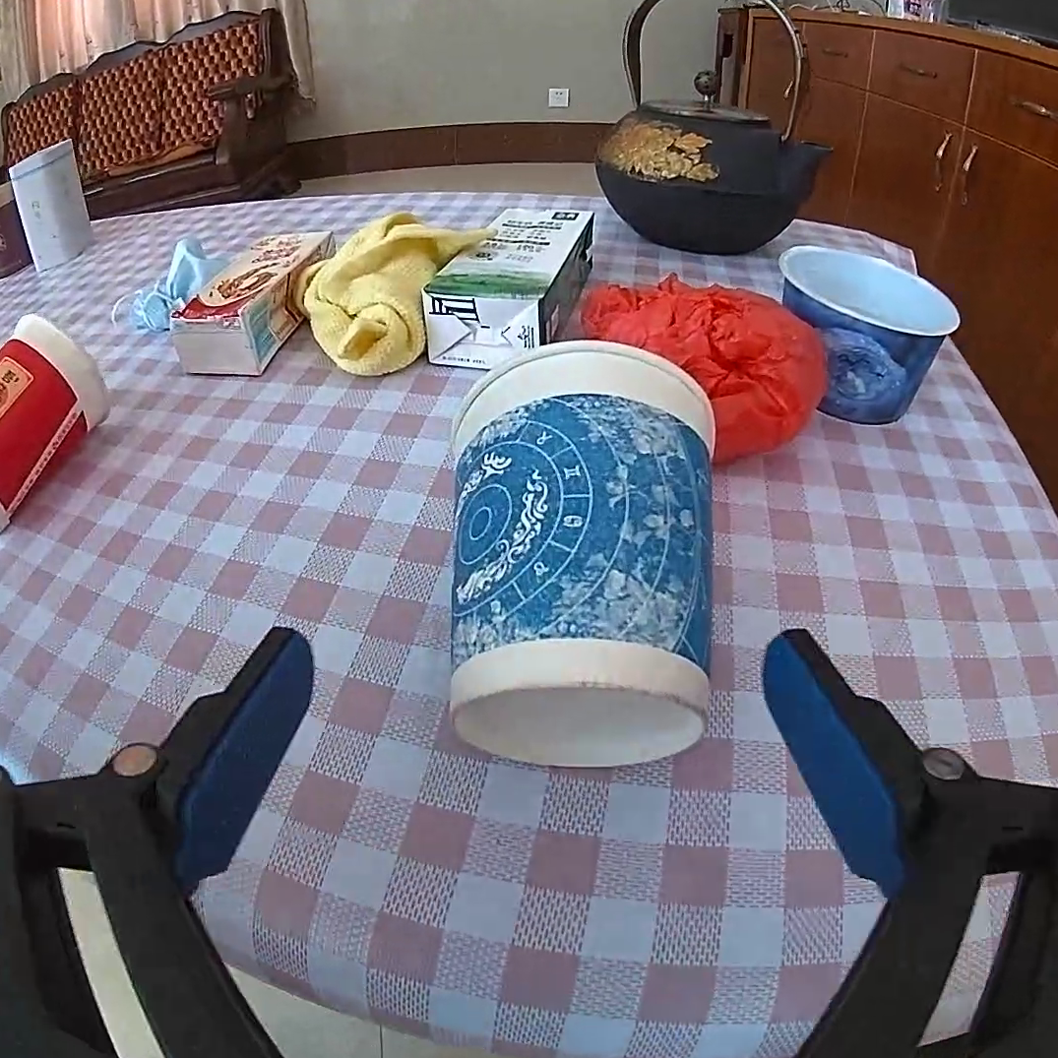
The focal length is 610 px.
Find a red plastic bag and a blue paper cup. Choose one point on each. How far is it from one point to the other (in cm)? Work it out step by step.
Red plastic bag: pixel (745, 349), depth: about 19.3 cm
Blue paper cup: pixel (581, 447), depth: about 12.6 cm
Difference in the image plane: about 7.0 cm
Depth difference = 19.3 - 12.6 = 6.7 cm
Total distance = sqrt(difference in the image plane^2 + depth difference^2) = sqrt(7.0^2 + 6.7^2) = 9.7 cm
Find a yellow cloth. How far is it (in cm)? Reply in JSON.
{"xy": [362, 304], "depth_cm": 25.1}
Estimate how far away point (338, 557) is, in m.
0.18
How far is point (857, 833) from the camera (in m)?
0.07
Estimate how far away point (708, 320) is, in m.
0.20
